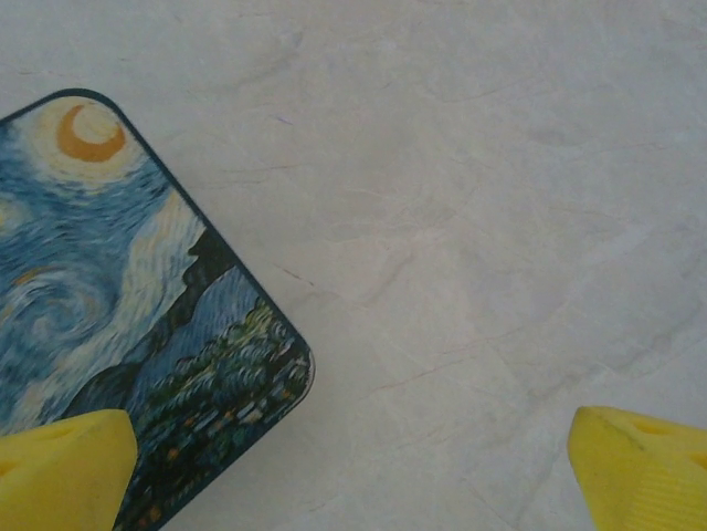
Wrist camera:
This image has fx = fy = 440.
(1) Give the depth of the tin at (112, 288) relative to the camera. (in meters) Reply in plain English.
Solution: Depth: 0.134 m.
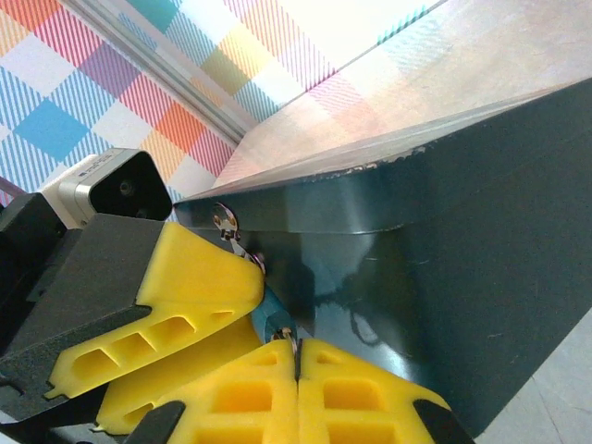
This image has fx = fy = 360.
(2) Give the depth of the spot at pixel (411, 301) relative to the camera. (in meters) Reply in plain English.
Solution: Depth: 0.090 m.
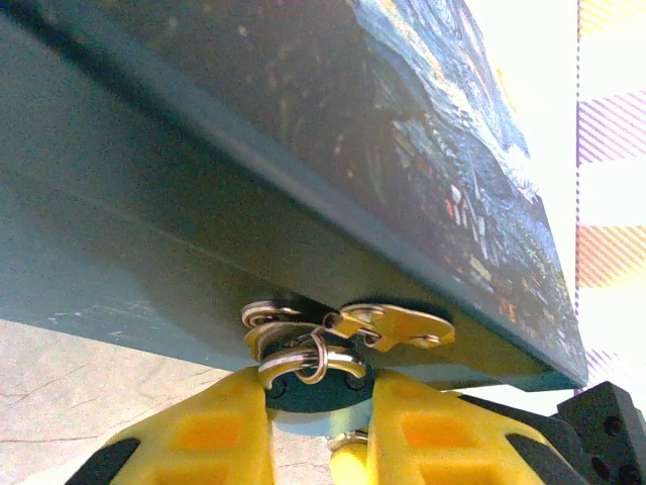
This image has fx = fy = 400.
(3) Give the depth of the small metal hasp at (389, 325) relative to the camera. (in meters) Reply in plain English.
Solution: Depth: 0.066 m.
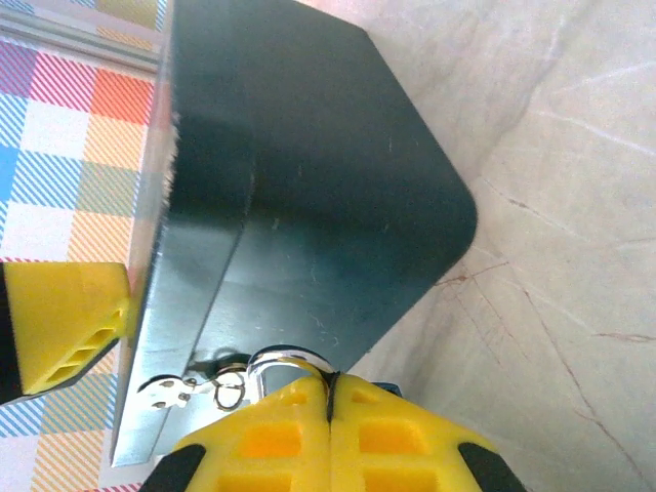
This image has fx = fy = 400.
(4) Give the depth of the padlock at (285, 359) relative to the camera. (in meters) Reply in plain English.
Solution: Depth: 0.096 m.
